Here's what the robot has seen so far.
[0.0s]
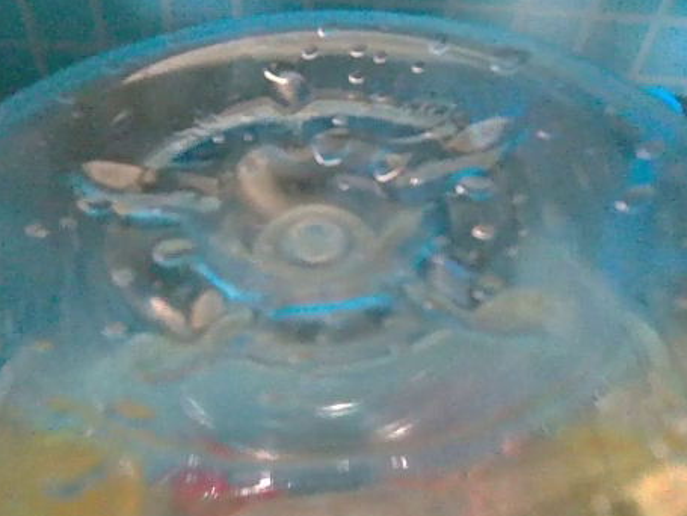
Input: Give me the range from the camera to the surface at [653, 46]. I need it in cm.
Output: 32.2
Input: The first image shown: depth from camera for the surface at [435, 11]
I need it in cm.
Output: 30.5
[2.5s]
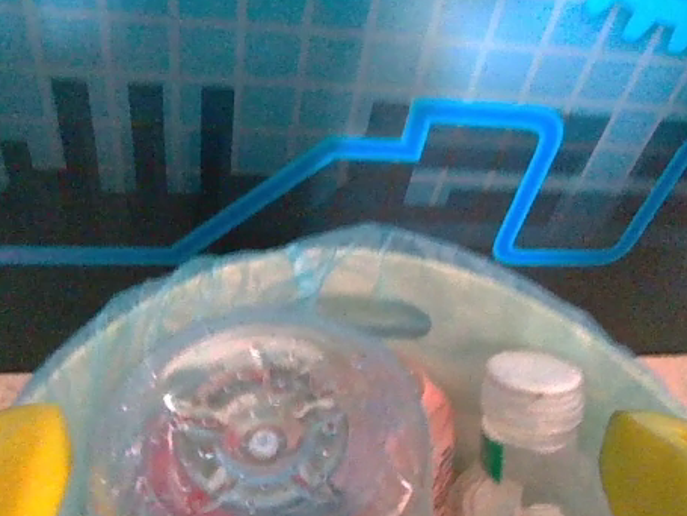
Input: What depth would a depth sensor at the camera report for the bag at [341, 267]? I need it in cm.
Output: 26.8
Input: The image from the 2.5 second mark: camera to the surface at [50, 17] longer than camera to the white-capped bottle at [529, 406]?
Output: yes
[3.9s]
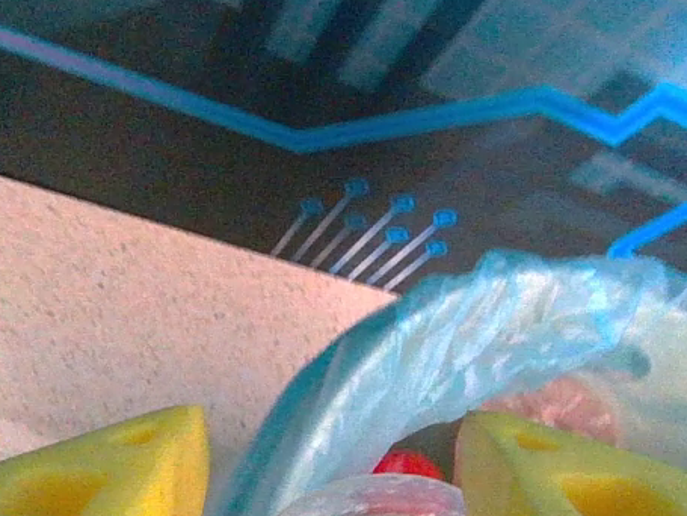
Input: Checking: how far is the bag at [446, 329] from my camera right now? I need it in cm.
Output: 17.2
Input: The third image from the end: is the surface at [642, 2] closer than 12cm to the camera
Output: no
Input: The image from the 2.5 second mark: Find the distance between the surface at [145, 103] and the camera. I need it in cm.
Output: 34.9
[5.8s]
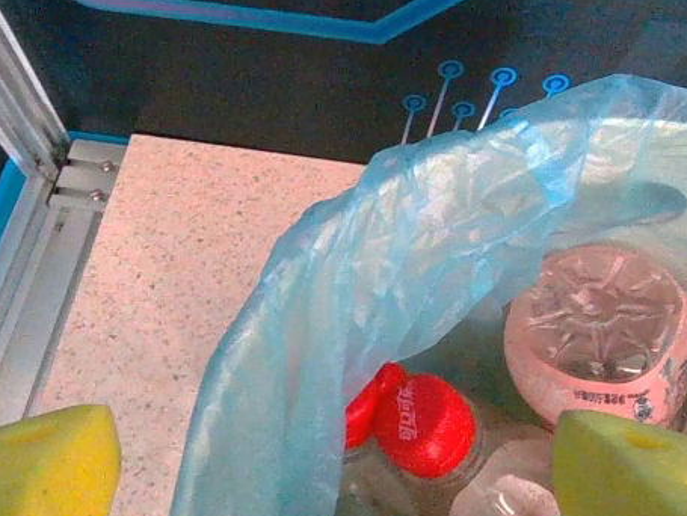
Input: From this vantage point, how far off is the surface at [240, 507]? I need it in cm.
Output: 14.2
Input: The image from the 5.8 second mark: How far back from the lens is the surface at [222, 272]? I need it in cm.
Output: 45.9
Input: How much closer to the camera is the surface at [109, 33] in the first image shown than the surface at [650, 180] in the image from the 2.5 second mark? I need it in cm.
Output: 15.6
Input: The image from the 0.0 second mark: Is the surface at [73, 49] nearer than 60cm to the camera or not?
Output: yes
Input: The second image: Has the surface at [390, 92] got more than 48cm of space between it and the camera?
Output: no
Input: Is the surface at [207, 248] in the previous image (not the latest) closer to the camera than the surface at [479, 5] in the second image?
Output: no
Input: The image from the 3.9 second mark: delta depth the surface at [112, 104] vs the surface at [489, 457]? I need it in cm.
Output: 27.8
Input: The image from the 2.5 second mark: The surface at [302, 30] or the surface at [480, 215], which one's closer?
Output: surface at [302, 30]
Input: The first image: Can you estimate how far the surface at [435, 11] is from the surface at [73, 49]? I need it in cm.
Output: 19.9
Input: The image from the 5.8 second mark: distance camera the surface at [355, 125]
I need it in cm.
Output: 46.9
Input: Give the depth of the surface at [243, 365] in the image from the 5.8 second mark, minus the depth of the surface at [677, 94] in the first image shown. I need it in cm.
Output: -20.1
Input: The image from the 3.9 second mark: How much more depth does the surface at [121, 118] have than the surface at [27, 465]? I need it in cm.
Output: 29.8
